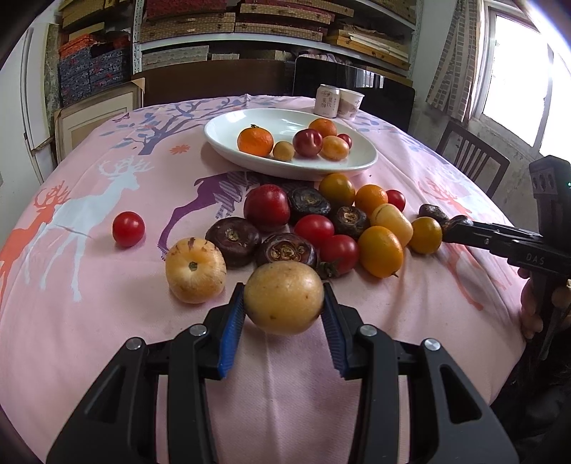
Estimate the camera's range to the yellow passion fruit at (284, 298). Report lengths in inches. 3.7
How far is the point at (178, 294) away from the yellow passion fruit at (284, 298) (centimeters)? 6.8
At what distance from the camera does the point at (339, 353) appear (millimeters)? 73
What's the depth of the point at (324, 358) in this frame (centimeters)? 11.4
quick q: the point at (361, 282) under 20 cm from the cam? Yes
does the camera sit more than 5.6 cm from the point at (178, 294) Yes
